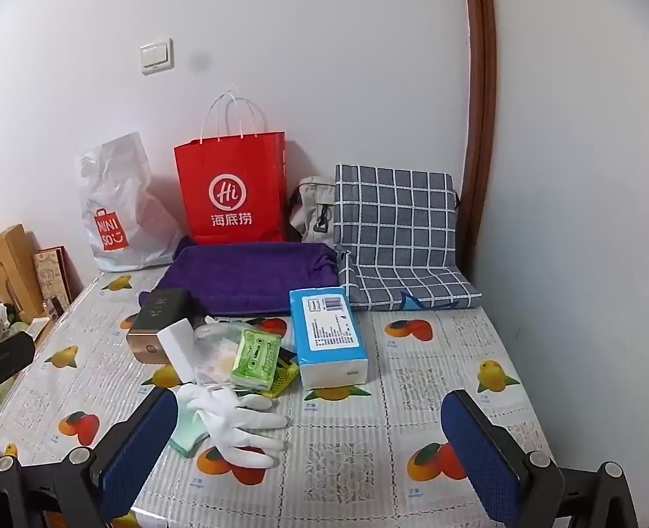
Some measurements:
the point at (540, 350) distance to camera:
50.1 cm.
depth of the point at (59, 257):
76.5 cm.
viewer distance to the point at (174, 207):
76.9 cm.
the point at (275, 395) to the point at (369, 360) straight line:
15.0 cm.
